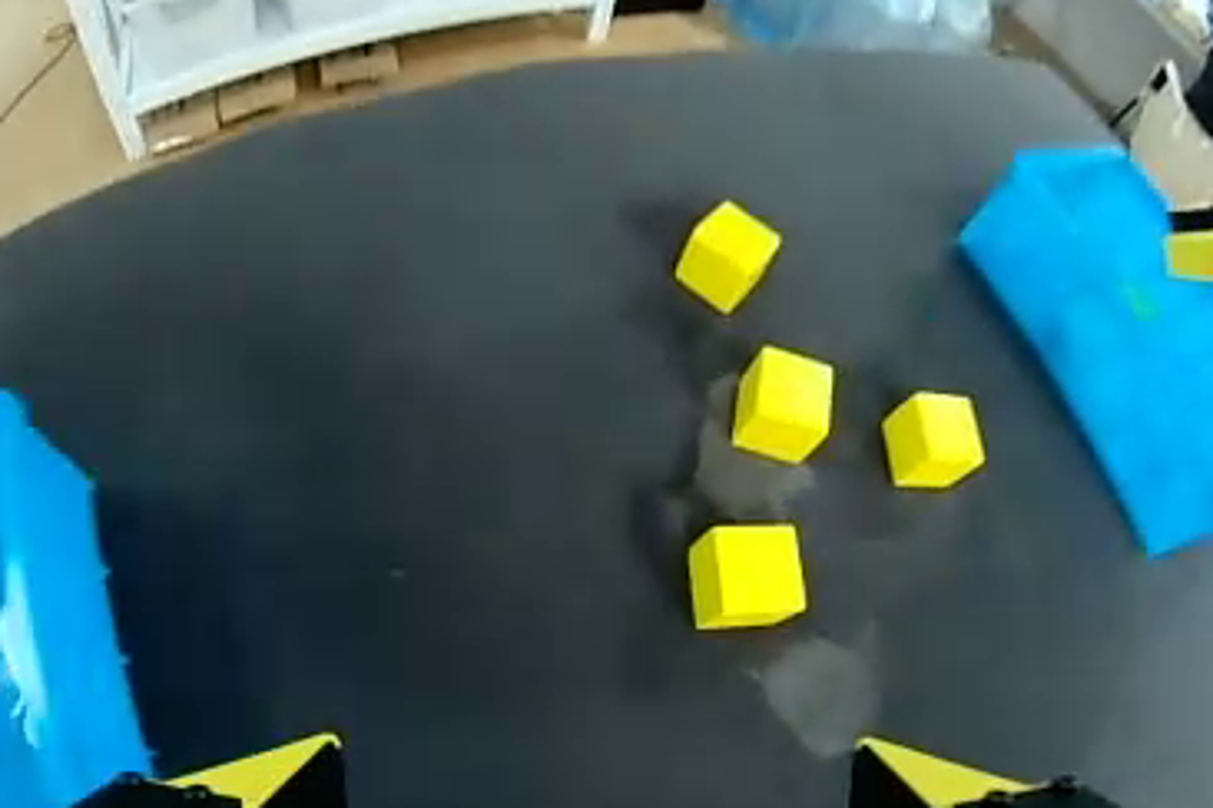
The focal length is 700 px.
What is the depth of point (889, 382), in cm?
30.3
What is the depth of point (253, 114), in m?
1.19
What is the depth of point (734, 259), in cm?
27.3
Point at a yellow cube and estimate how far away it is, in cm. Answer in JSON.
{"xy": [744, 564], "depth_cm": 22.7}
